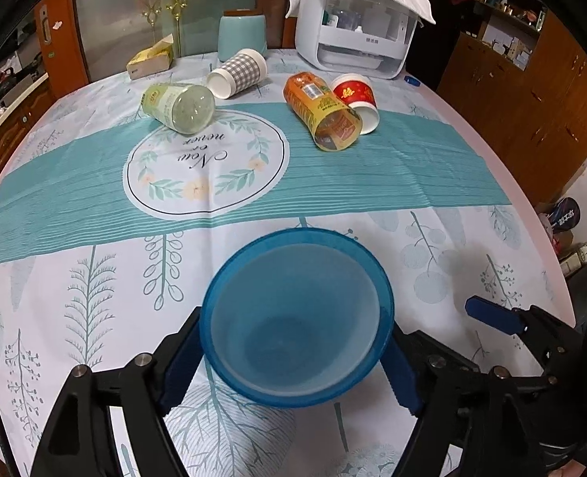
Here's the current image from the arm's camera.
**Question:** Work out how far the spot at pixel (187, 243) is from the camera's viewpoint. Answer in centimeters. Tell me briefly.
**Answer:** Roughly 19.7 cm from the viewpoint.

**Question:** What's the distance from my viewpoint to the spot at pixel (142, 150) (centimeters)? Tell me briefly.
**Answer:** Roughly 25.7 cm.

**Question:** The spot at pixel (187, 243) from the spot at pixel (208, 409), distance (centimeters)? Tell me briefly.
**Answer:** approx 13.5 cm

**Question:** From where this photo was taken, how far away is the spot at pixel (405, 431) (centimeters)? Tell me briefly.
**Answer:** 13.3 cm, roughly.

**Question:** Estimate how far from the lens the spot at pixel (293, 273) is. Answer in centimeters. Answer in a sentence.
**Answer:** The camera is 10.1 cm from the spot at pixel (293, 273).

